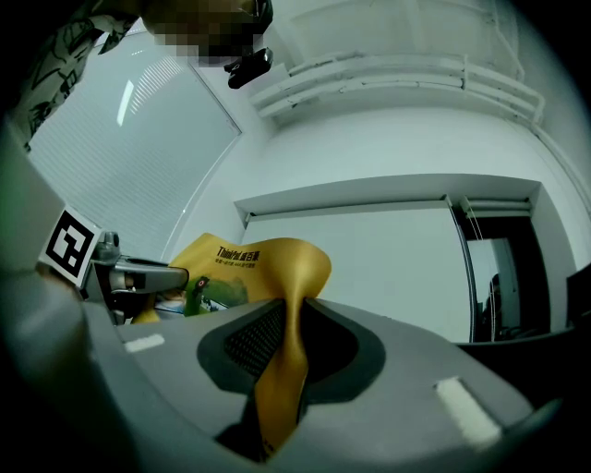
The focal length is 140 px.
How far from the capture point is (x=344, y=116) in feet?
3.371

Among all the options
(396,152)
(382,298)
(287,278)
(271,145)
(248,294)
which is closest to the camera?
(287,278)

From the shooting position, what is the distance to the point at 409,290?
44.4 centimetres

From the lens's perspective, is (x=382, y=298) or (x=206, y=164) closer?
(x=382, y=298)

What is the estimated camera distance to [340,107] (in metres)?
1.192

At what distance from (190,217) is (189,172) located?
27.9 centimetres

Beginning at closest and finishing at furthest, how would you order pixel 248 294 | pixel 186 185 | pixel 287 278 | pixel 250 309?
pixel 250 309 < pixel 287 278 < pixel 248 294 < pixel 186 185

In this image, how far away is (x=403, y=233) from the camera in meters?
0.553

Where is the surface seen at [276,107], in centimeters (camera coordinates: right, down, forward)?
(-18.5, -123.5, 109.8)

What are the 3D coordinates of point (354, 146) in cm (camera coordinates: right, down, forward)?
(36.3, -53.6, 74.8)

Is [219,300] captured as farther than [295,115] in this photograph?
No

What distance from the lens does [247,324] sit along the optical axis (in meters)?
0.065

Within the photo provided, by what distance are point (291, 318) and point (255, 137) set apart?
58.56 inches

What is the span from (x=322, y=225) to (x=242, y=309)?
0.698 meters

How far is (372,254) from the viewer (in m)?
0.575

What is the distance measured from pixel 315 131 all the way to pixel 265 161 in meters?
0.506

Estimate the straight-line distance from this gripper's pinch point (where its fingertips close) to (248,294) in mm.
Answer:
57

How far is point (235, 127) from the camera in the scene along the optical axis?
0.946 m

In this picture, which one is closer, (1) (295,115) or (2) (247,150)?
(2) (247,150)

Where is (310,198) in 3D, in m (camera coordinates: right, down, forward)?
(0.088, -0.200, 0.783)

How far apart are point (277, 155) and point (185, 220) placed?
2.753 feet

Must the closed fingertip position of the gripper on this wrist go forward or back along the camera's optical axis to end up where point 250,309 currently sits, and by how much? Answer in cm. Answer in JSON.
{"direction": "back", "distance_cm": 2.3}

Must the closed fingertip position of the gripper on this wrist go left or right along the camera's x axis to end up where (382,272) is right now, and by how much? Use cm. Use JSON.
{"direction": "right", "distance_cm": 37.5}

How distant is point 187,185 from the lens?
0.673 metres

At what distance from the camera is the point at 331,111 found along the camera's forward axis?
1.199 meters

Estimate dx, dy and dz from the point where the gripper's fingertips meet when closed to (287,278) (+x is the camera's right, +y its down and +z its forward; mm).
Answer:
(0, -15, 7)

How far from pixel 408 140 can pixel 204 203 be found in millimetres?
1286
